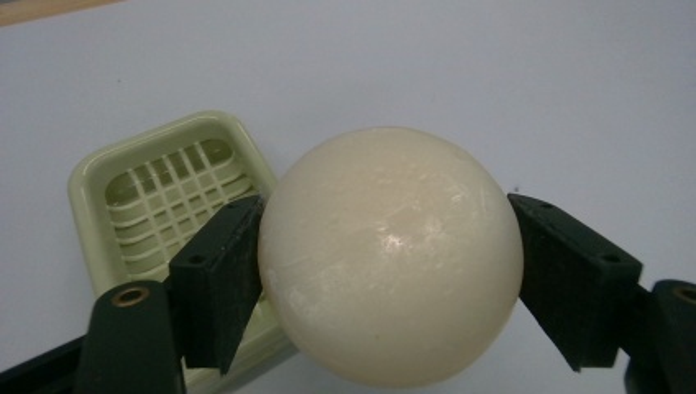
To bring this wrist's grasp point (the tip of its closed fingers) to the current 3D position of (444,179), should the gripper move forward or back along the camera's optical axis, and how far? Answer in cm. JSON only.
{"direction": "back", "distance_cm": 3.3}

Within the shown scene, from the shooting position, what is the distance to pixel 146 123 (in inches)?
8.83

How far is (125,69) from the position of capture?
0.247 metres

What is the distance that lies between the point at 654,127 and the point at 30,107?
1.364ft

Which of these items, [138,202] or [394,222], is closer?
[394,222]

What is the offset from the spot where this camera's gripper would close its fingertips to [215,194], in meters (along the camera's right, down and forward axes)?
(-0.078, -0.009, 0.070)

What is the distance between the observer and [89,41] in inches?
10.20

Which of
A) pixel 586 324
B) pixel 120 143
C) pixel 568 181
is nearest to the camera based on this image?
pixel 586 324

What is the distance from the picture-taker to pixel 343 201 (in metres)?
0.079

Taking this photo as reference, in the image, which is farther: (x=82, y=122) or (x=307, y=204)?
(x=82, y=122)

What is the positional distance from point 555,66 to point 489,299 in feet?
0.874

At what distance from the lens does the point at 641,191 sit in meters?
0.217

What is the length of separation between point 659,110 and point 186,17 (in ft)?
1.183

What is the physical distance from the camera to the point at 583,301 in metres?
0.070

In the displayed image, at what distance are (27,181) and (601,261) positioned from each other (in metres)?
0.265

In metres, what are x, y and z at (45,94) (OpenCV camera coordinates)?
(-0.199, -0.068, 0.232)

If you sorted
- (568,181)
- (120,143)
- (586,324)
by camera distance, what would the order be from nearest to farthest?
(586,324) < (120,143) < (568,181)

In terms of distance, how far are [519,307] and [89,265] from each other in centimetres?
19.7

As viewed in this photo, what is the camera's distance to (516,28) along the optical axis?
0.294m

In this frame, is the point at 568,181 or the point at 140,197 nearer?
the point at 140,197

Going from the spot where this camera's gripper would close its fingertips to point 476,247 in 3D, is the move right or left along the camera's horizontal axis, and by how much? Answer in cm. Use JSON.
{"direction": "right", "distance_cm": 1.8}

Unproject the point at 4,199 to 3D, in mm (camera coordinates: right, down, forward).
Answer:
(-188, 1, 193)

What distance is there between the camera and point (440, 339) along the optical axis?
0.070 metres

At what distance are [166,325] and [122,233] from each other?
0.448 feet

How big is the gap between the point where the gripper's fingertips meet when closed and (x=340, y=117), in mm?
136

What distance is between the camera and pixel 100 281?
0.468 ft

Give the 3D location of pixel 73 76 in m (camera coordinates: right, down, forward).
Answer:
(-0.188, -0.083, 0.241)
